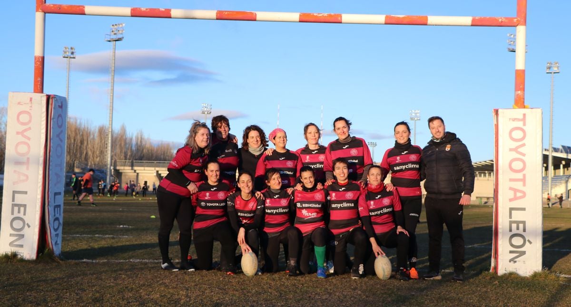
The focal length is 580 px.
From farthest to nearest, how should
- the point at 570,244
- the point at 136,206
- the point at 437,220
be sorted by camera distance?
1. the point at 136,206
2. the point at 570,244
3. the point at 437,220

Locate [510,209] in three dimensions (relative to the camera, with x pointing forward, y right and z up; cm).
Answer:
(702, 272, -68)

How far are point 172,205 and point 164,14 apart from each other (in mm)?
2478

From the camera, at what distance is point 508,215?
703cm

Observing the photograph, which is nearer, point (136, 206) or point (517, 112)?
point (517, 112)

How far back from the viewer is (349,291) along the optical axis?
570 centimetres

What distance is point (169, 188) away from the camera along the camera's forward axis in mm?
7082

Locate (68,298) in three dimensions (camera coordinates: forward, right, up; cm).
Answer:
(505, -189, -126)

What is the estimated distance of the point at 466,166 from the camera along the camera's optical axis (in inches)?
261

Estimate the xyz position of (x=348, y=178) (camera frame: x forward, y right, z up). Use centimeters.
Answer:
(717, 77, -31)

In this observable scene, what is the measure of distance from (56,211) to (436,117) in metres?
5.00

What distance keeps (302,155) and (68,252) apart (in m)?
3.72

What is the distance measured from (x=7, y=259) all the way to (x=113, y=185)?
127 feet

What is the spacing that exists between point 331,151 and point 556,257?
13.9 ft

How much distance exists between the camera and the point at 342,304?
5062mm

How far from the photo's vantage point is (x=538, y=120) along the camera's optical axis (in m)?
7.00

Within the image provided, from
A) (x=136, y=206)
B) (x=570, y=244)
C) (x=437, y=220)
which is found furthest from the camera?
(x=136, y=206)

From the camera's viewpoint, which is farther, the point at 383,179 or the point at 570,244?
the point at 570,244

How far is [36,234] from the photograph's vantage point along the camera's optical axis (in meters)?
7.31

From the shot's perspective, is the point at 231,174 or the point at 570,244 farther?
the point at 570,244

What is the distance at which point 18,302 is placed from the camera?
4.86 metres

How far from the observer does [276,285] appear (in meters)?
6.01

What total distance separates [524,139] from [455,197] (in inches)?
47.7
